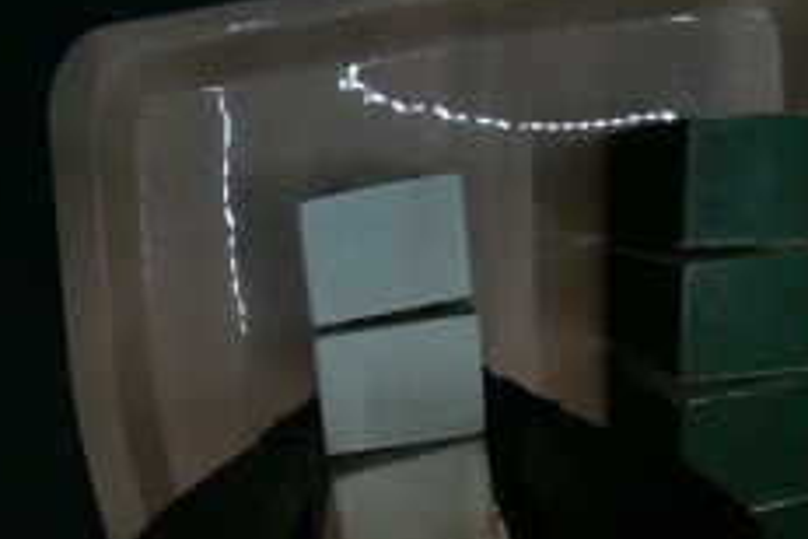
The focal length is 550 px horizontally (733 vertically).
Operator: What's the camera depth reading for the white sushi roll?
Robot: 114 millimetres
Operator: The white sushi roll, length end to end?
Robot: 34 millimetres
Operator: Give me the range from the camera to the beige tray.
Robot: 148 millimetres
